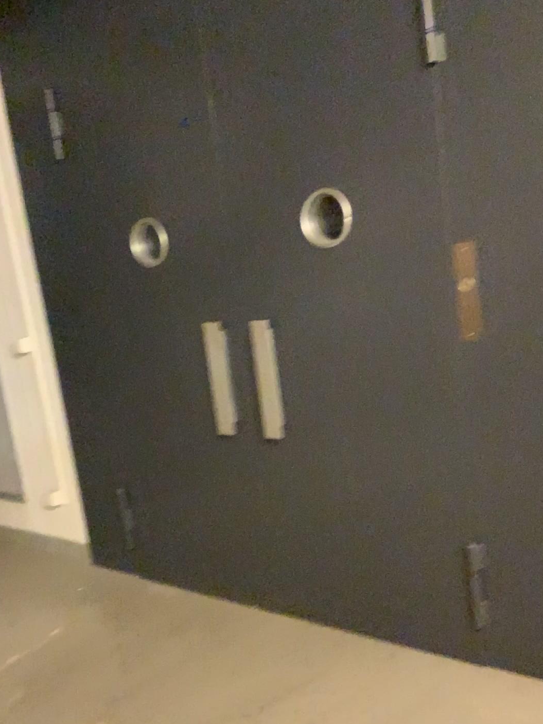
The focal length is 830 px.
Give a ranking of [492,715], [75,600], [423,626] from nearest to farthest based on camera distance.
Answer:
[492,715] → [423,626] → [75,600]

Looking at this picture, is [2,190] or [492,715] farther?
[2,190]

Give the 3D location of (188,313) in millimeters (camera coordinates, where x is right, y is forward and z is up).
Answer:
(-341, 3381, 195)

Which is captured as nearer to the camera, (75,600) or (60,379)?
(75,600)

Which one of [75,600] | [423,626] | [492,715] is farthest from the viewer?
[75,600]

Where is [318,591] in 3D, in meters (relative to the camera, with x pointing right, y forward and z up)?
(0.19, 3.24, -0.91)

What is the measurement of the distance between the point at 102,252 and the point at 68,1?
1.01 metres

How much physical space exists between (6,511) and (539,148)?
3.58 metres

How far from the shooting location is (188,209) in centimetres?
325

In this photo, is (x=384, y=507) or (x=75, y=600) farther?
(x=75, y=600)

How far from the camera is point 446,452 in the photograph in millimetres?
2723

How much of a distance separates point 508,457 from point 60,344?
230cm

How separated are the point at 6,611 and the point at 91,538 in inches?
24.4

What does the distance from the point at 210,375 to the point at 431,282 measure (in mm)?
1083

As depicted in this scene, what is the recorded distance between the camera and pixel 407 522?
114 inches

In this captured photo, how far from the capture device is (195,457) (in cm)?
353

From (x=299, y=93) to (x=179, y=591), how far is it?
2.16m

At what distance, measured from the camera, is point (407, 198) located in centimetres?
262

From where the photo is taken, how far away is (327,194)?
9.22 feet

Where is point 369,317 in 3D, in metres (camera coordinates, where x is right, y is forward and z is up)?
(0.33, 2.81, 0.15)

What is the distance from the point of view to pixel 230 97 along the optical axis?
9.82 feet

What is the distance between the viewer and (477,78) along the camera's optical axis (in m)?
2.39

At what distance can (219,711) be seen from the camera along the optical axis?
2680 mm
